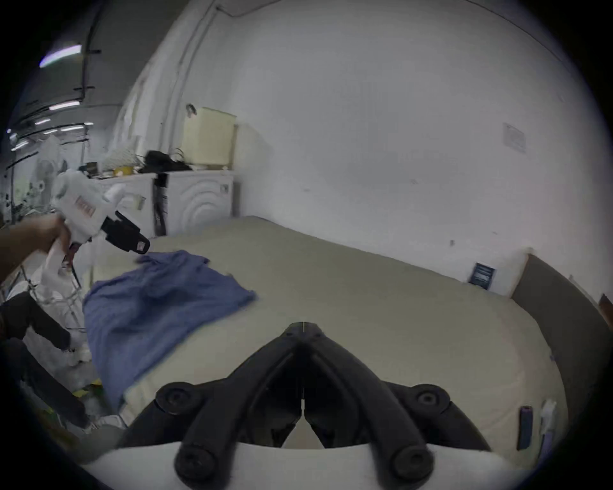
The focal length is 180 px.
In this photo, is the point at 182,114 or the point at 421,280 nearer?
the point at 421,280

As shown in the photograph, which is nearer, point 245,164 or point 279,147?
point 279,147

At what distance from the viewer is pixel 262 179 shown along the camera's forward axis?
1294 mm

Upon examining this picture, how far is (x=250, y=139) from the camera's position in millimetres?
1243

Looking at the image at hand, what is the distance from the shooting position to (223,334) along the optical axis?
0.358m

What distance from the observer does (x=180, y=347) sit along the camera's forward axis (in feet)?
0.946

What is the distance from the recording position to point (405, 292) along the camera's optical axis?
2.074ft

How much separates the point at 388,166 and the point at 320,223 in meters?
0.557

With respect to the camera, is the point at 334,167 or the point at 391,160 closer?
the point at 391,160

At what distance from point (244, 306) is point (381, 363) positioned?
1.228 ft

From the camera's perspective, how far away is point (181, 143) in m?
1.038

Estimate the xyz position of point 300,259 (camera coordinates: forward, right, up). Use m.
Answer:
(0.787, -0.025, -0.061)

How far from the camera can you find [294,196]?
1.216 m

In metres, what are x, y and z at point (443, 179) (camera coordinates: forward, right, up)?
(0.778, 0.757, 0.364)

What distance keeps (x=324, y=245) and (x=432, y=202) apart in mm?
673

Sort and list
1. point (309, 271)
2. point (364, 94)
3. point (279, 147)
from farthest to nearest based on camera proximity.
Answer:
point (279, 147)
point (364, 94)
point (309, 271)

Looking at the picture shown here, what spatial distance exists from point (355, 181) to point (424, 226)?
48.5 cm

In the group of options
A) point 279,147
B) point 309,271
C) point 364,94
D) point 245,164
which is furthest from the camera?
point 245,164

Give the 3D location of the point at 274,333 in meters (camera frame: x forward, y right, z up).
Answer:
(0.393, -0.077, -0.207)

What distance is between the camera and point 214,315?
0.401 metres

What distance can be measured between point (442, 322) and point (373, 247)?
2.128 ft

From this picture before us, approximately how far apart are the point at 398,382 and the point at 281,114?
1.513 metres

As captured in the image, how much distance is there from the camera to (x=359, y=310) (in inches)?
20.12
